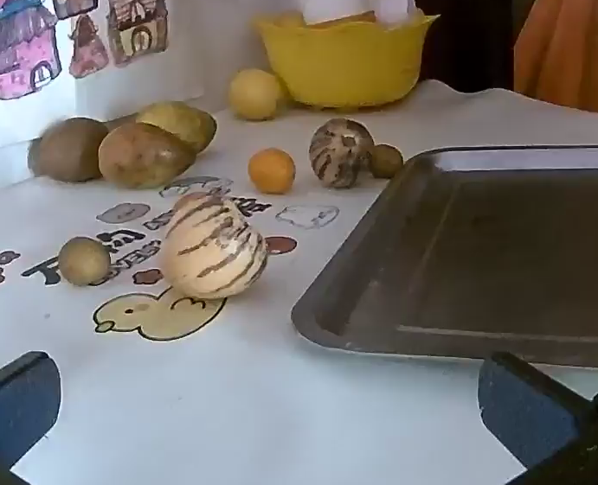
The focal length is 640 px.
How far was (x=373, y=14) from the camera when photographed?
2.268ft

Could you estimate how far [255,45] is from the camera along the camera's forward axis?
2.483 ft

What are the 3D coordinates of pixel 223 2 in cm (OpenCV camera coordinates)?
(-8.4, -27.1, 69.5)

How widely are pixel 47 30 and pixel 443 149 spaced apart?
0.350 meters

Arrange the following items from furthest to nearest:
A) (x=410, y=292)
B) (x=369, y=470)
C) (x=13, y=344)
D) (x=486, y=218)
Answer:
1. (x=486, y=218)
2. (x=410, y=292)
3. (x=13, y=344)
4. (x=369, y=470)

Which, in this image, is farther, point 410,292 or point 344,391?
point 410,292

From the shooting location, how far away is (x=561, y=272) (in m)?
0.329

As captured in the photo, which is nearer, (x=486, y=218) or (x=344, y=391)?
(x=344, y=391)

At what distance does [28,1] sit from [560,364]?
0.482m

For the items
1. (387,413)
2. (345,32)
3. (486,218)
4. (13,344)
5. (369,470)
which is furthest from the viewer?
(345,32)

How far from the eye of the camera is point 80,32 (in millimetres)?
536

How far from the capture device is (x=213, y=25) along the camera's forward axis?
69.0cm

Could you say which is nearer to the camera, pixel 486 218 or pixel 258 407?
pixel 258 407

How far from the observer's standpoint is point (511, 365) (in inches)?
4.53

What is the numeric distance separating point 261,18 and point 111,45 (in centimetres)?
23.5

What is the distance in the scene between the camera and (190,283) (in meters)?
0.313

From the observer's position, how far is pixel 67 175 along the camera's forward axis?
51.1cm

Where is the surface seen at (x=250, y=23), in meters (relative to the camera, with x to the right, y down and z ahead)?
(-0.057, -0.261, 0.744)

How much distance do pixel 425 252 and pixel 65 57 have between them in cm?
36.2

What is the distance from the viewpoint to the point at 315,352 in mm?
284

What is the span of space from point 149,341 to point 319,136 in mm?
228

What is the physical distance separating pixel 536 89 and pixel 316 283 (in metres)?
0.750

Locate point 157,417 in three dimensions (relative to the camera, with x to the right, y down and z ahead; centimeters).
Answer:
(-5.5, 7.0, 24.6)
